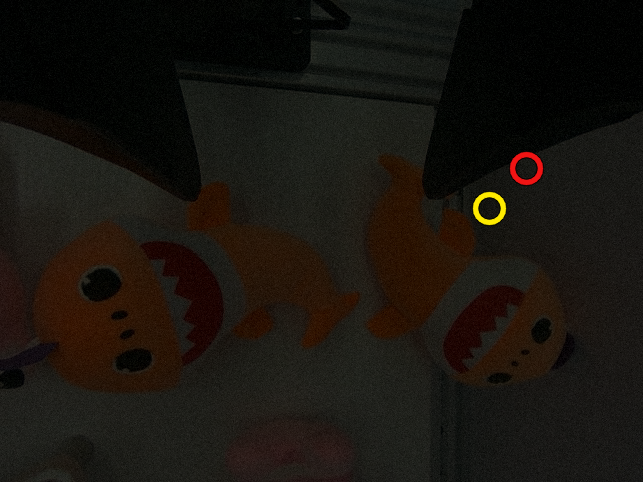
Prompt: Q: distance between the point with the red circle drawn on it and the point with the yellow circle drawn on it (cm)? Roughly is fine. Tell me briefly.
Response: ~6 centimetres

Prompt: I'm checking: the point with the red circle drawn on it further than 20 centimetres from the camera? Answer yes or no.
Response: Yes

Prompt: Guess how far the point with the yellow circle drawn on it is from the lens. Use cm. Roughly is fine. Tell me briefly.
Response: 42 centimetres.

